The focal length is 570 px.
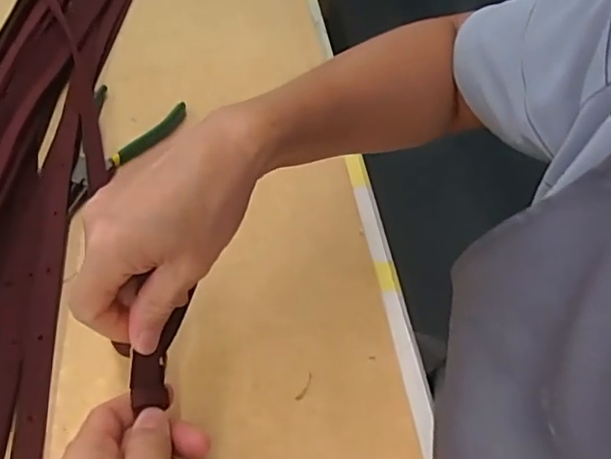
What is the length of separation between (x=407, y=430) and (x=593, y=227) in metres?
0.17

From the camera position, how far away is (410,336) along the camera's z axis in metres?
0.40

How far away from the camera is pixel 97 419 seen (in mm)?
294

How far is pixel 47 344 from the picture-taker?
0.35 metres

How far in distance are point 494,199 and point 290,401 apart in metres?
0.32

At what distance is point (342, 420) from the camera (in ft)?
1.18

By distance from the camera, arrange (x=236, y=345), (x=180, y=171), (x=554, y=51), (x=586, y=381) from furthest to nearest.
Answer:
(x=236, y=345) > (x=554, y=51) > (x=180, y=171) > (x=586, y=381)

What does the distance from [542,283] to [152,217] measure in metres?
0.17

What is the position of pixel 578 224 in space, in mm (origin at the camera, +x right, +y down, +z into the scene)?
(113, -4, 259)

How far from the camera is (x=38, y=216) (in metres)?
0.40

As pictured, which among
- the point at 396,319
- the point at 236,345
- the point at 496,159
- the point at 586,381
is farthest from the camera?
the point at 496,159

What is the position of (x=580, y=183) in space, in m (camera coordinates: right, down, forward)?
(0.117, -0.021, 0.262)

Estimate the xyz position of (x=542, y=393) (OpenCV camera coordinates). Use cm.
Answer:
(9.4, 6.4, 25.6)

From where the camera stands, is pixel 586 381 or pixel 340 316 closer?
pixel 586 381

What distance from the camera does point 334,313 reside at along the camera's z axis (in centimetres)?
40.5

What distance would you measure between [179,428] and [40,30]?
0.46 meters

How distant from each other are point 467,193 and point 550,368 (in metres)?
0.34

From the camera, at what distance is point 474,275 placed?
31.3 cm

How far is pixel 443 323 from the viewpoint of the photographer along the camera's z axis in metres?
0.61

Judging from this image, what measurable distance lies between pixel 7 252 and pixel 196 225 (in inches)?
7.37

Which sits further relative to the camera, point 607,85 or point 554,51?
point 554,51

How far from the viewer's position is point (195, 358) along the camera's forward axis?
1.174ft

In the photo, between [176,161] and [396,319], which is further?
[396,319]
